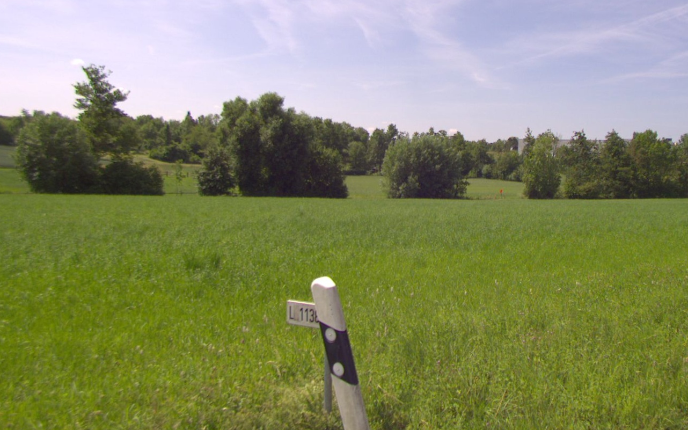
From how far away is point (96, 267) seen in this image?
837cm

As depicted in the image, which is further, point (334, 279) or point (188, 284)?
point (334, 279)

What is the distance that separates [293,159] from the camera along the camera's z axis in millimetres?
70941

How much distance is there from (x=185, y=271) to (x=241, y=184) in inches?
2531

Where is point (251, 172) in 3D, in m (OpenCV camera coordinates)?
(-11.81, -5.44, 71.16)

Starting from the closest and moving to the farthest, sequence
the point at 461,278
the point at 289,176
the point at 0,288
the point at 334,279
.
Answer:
the point at 0,288 < the point at 334,279 < the point at 461,278 < the point at 289,176

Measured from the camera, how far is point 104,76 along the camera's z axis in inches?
2438

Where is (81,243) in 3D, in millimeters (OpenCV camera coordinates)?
(-5089, 524, 11064)

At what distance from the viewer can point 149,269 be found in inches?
309

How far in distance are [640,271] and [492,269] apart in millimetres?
2634

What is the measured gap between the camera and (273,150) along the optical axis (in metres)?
69.8

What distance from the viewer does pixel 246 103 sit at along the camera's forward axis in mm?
71228

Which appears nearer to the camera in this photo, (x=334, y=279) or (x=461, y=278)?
(x=334, y=279)

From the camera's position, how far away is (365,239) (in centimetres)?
1346

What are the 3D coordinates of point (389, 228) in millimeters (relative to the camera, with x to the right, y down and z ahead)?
(1434, 400, 16287)

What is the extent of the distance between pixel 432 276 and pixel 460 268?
100 centimetres

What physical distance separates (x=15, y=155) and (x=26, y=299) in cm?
6057

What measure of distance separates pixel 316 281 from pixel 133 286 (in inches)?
90.7

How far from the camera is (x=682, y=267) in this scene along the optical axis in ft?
30.2

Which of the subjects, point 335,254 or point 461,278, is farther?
point 335,254

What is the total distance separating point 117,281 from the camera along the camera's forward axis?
709 centimetres

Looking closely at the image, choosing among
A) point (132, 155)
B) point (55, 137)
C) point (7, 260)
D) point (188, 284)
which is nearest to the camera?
point (188, 284)

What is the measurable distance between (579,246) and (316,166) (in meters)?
63.9
